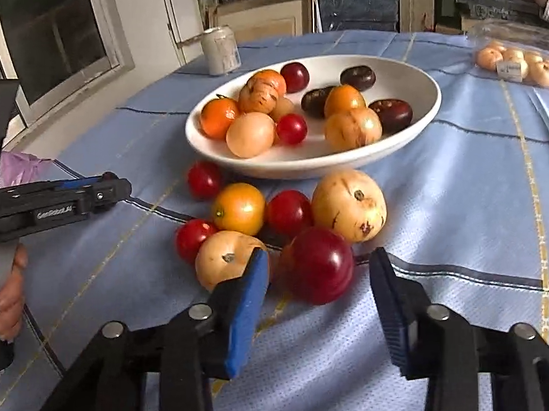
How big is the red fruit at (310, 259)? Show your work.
True size ~ 3.7 cm
Opposite edges: (292, 241), (343, 292)
Size in the image = sqrt((343 - 292)**2 + (292 - 241)**2) = 72 px
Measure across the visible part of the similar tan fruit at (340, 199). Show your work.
True size ~ 4.6 cm
Opposite edges: (316, 187), (385, 221)
Size in the image = sqrt((385 - 316)**2 + (221 - 187)**2) = 77 px
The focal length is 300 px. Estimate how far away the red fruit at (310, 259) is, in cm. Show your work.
Depth = focal length * true size / size in the image = 300 * 3.7 / 72 = 15.4 cm
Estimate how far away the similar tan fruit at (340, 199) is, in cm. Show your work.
Depth = focal length * true size / size in the image = 300 * 4.6 / 77 = 17.9 cm
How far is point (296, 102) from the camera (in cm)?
34.2
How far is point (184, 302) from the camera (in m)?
0.166
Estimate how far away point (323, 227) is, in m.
0.155
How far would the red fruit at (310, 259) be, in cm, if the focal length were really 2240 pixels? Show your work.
Depth = focal length * true size / size in the image = 2240 * 3.7 / 72 = 115.1 cm
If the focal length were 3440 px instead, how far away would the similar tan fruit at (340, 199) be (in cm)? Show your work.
Depth = focal length * true size / size in the image = 3440 * 4.6 / 77 = 205.5 cm
